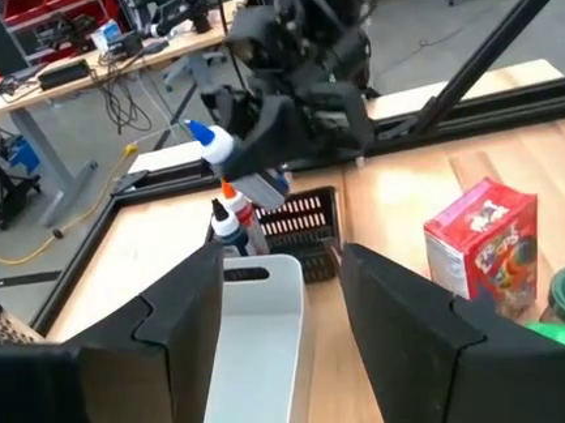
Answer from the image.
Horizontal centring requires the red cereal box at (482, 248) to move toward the left.
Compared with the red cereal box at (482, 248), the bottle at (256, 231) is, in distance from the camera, farther.
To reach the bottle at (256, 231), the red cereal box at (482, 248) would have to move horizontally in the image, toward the left.
